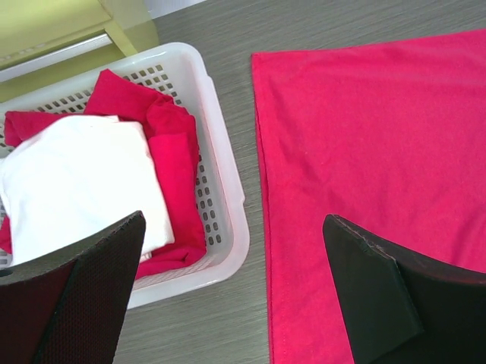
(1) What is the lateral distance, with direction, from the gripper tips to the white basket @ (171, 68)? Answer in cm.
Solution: left by 7.9
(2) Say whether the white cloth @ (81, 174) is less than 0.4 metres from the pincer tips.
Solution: Yep
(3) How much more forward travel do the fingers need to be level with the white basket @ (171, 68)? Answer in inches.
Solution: 9.7
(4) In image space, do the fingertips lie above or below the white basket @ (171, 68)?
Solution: Below
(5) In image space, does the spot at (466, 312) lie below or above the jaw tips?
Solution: Below
